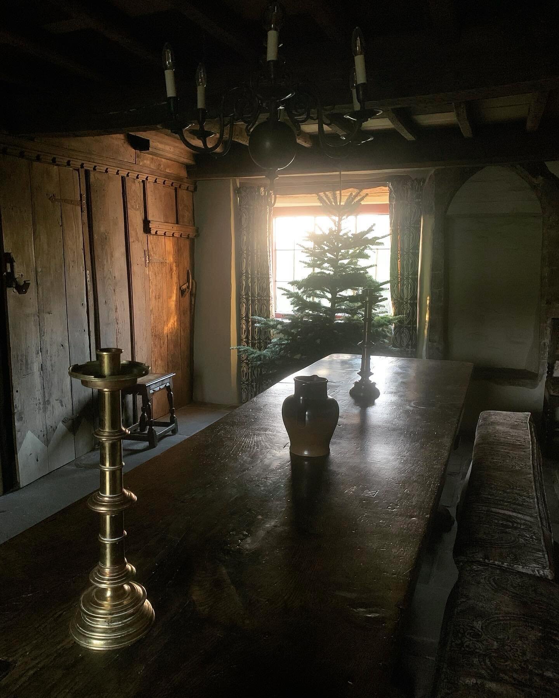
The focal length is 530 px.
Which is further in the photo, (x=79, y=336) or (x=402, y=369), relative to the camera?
(x=79, y=336)

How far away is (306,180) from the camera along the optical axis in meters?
5.43

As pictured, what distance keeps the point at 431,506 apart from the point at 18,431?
10.5 feet

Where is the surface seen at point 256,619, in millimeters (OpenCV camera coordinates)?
(-38, 455, 883)

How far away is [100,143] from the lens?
13.9ft

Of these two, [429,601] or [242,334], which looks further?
[242,334]

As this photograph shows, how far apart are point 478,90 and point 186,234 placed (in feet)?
11.8

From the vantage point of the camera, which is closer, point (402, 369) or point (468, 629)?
point (468, 629)

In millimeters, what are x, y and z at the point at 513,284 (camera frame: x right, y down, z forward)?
(2125, -583, 4770)

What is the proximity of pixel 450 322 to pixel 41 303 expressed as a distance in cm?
357

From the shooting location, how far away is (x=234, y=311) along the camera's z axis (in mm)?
5770

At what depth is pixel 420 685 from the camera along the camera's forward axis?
1.89 metres

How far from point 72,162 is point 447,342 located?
3.62 m

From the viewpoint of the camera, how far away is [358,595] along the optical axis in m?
0.96

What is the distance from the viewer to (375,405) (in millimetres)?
2350

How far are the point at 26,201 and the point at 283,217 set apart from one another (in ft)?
9.55

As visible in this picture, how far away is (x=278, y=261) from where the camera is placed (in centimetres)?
607

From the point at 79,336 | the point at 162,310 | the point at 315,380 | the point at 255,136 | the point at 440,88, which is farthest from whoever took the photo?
the point at 162,310

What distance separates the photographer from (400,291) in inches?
204

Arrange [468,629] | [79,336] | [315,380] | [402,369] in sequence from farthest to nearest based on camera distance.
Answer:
[79,336]
[402,369]
[315,380]
[468,629]

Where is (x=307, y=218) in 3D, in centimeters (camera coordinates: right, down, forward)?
(31, -145, 584)

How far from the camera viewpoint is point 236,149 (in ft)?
16.6

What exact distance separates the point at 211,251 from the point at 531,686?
16.8ft
